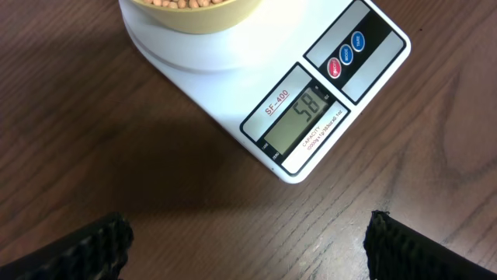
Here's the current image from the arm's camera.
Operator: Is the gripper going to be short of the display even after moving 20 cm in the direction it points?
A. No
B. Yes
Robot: A.
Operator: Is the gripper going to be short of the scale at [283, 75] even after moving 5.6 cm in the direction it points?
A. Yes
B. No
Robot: A.
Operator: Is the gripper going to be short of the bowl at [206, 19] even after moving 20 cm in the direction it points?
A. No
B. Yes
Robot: A.
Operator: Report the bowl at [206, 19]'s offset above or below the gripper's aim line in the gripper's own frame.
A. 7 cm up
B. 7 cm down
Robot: A.
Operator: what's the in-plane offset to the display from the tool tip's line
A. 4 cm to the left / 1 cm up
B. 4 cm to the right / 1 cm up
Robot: B.
